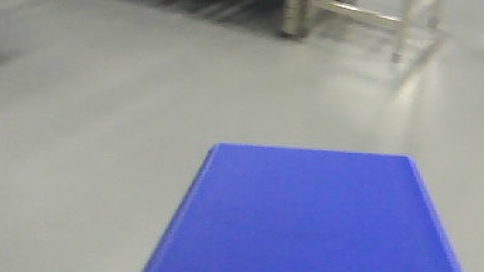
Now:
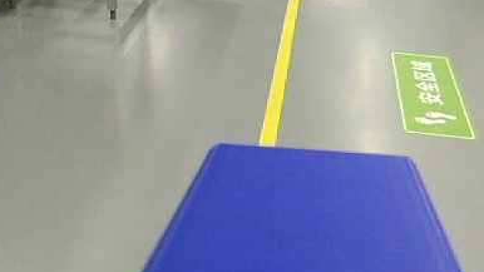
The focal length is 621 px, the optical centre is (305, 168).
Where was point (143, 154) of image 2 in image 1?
hidden
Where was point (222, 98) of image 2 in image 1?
out of view
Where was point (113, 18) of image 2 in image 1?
[395, 61]
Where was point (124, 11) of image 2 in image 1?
[407, 56]
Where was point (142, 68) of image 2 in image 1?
[414, 121]
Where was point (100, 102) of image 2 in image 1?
[366, 151]
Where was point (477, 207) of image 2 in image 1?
out of view
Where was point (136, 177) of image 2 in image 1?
hidden
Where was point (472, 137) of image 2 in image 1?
out of view
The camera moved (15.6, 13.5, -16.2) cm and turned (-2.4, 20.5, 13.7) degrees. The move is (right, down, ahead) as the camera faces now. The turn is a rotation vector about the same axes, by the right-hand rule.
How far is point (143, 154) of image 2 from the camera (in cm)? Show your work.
Match in image 1: hidden, so can't triangulate
Depth ≈ 196.8 cm
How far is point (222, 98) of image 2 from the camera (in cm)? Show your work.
Match in image 1: out of view, so can't triangulate
Depth ≈ 234.2 cm
